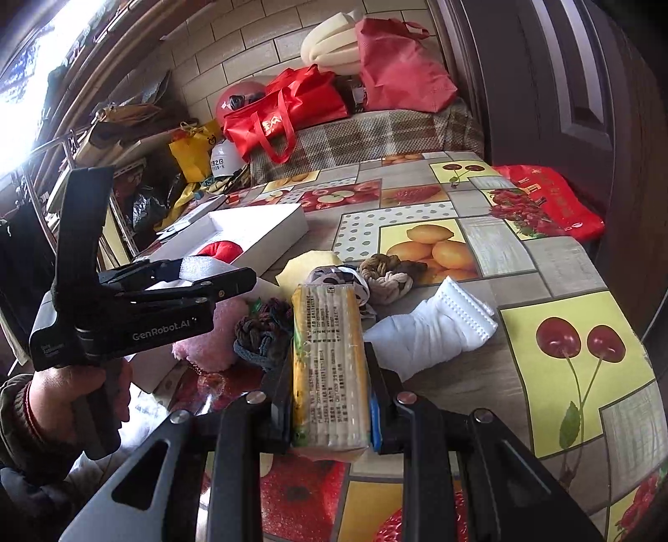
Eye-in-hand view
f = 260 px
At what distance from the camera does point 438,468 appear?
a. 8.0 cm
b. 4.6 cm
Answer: b
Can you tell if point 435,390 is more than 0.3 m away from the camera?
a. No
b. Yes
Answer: a
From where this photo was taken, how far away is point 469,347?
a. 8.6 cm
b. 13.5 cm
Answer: b
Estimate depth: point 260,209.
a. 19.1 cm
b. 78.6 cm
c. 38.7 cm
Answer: c
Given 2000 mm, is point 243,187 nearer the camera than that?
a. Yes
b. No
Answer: a
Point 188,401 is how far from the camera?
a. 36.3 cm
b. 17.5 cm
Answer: b
